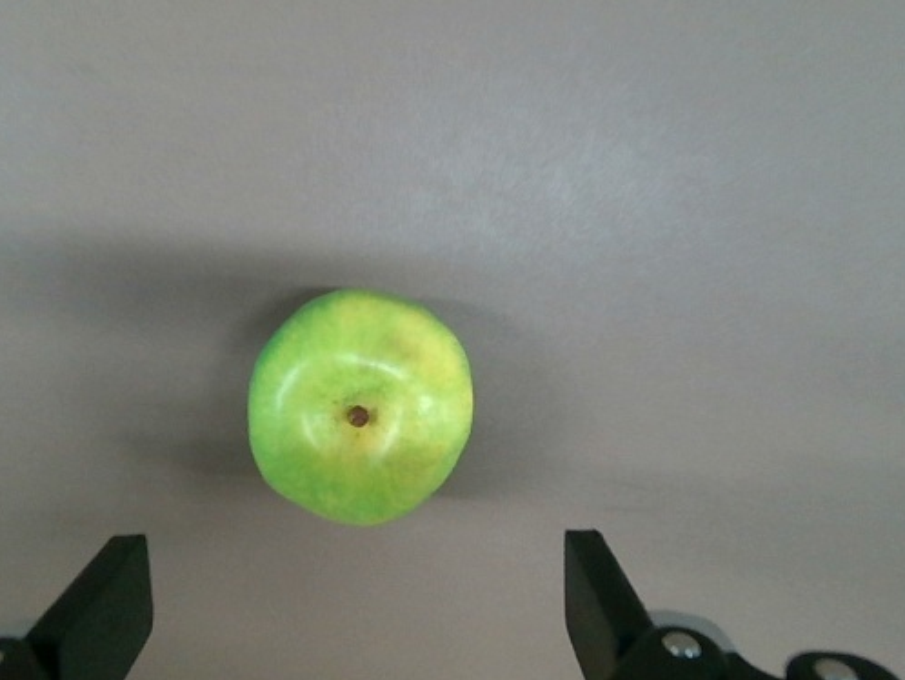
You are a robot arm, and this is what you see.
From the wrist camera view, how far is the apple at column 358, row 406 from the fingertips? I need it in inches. 2.5
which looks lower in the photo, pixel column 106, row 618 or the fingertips pixel column 106, row 618
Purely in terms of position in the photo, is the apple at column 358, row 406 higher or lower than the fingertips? higher
